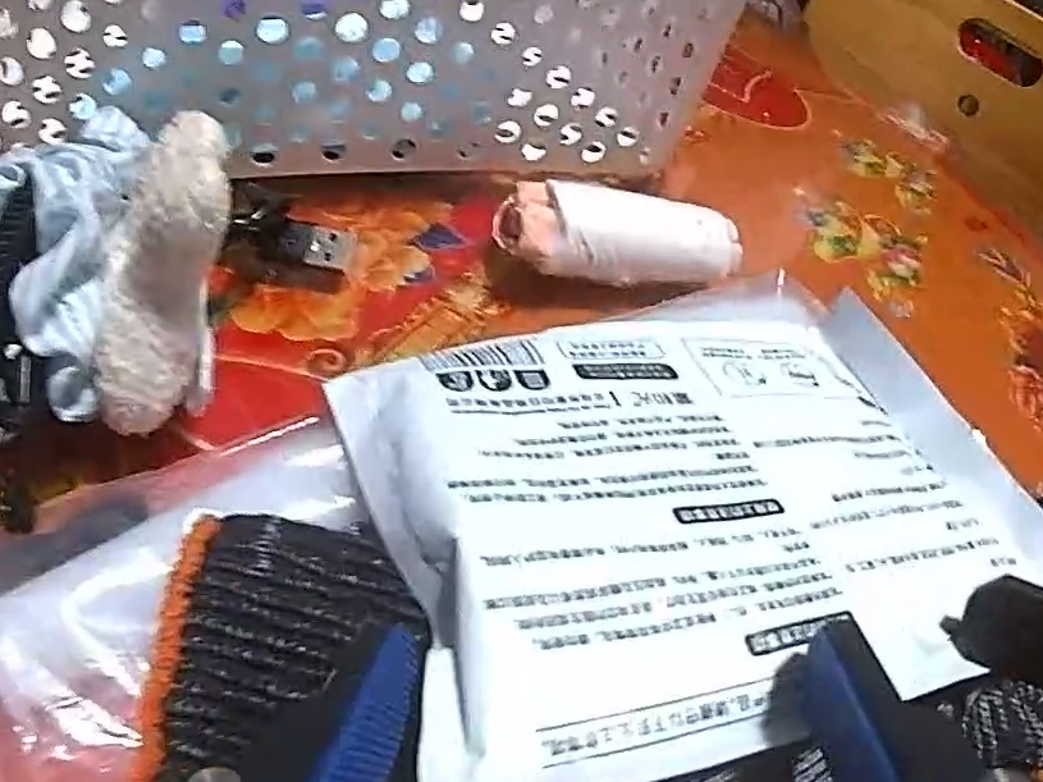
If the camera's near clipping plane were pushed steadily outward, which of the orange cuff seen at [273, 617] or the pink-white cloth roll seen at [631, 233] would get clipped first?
the orange cuff
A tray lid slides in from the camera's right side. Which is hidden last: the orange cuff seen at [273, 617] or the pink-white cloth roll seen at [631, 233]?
the orange cuff
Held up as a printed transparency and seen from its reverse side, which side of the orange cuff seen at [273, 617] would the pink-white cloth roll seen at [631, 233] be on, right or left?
left
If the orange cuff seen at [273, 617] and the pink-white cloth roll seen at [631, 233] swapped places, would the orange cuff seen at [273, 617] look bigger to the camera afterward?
no
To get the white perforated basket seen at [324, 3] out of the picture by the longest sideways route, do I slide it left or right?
right
